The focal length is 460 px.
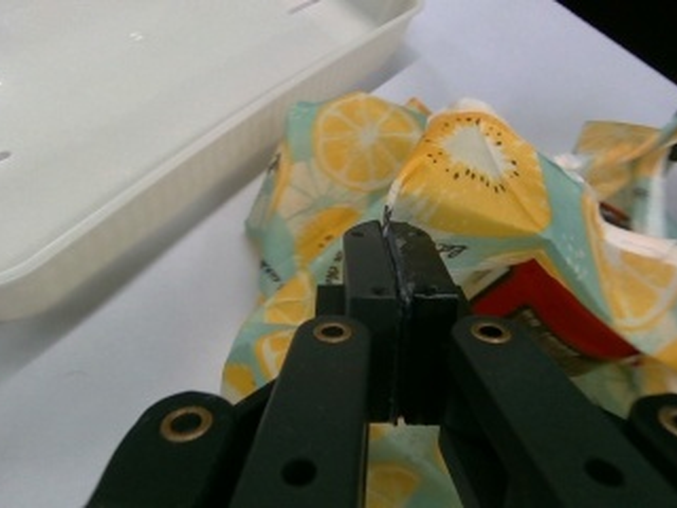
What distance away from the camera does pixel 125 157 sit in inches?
8.55

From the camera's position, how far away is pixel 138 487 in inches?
1.93

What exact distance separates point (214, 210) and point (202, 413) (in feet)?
0.55

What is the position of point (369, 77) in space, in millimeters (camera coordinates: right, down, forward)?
(21, -119, 309)

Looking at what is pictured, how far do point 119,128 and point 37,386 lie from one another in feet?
0.42

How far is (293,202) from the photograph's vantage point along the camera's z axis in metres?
0.20

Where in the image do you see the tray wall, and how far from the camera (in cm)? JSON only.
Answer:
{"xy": [151, 200], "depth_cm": 17.9}

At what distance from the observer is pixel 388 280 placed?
8.8cm

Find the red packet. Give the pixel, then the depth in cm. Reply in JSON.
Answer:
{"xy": [534, 307], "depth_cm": 16.9}

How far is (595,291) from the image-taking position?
0.472 ft

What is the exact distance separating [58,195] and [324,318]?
0.17m

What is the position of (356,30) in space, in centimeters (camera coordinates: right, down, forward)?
(1.3, -16.0, 32.6)

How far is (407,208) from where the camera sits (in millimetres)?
130

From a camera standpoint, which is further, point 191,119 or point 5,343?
point 191,119

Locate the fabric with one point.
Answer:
[464, 176]

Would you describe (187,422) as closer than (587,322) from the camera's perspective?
Yes

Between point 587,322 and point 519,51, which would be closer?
point 587,322

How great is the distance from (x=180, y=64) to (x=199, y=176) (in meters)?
0.10

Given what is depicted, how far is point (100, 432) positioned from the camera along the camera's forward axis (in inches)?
6.23

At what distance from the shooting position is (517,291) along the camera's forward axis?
0.17 meters
